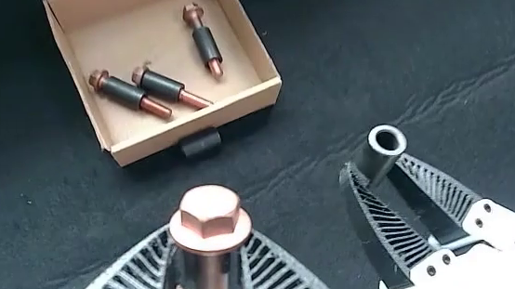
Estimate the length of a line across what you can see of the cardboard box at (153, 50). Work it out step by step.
Real size ≈ 16.3 cm
Opposite edges: (75, 83), (244, 13)
Size in the image = √((244 − 75)² + (83 − 13)²) = 183 px
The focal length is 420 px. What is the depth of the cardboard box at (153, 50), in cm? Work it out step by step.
Depth = focal length × real size ÷ size in the image = 420 × 16.3 ÷ 183 = 37.4 cm
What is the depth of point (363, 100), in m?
0.412
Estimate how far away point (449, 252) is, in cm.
20.9
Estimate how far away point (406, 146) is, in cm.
40.0
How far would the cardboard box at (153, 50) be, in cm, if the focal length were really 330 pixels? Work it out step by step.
Depth = focal length × real size ÷ size in the image = 330 × 16.3 ÷ 183 = 29.4 cm
